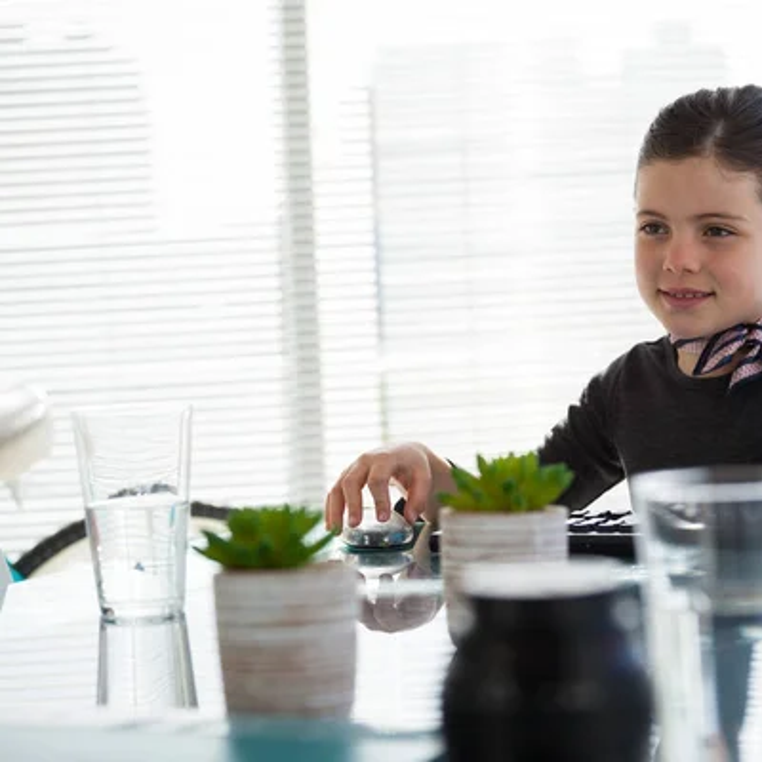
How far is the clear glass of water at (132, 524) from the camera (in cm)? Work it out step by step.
Endpoints: (134, 405), (140, 620)
Actual size ≈ 11.6 cm
Apparent size = sqrt((140 - 134)^2 + (620 - 405)^2) = 215 px
Focal length ≈ 2550 px
Depth = focal length * actual size / apparent size = 2550 * 11.6 / 215 = 137.6 cm
